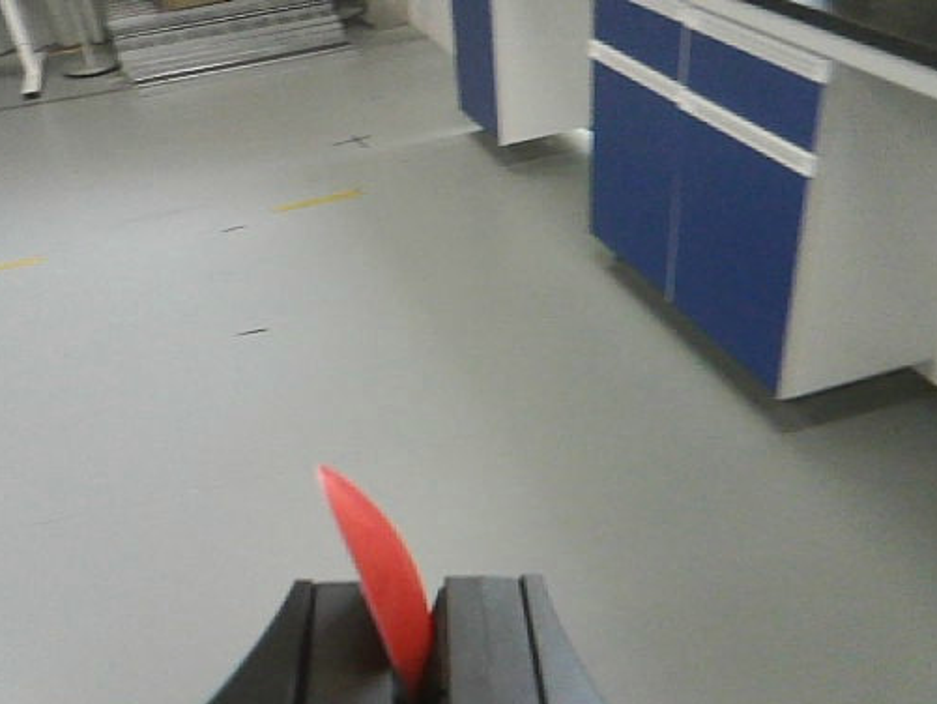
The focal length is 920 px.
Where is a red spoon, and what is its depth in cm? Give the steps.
Position in the image: (393, 590)
Opposite edges: (353, 484), (424, 669)
Size in pixels = √((424 − 353)² + (669 − 484)²) = 198 px
True size ≈ 2.3 cm
Distance = focal length × true size ÷ size in pixels = 920 × 2.3 ÷ 198 = 10.7 cm
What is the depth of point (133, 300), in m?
2.37
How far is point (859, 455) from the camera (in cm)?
162.3
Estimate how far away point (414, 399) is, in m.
1.90
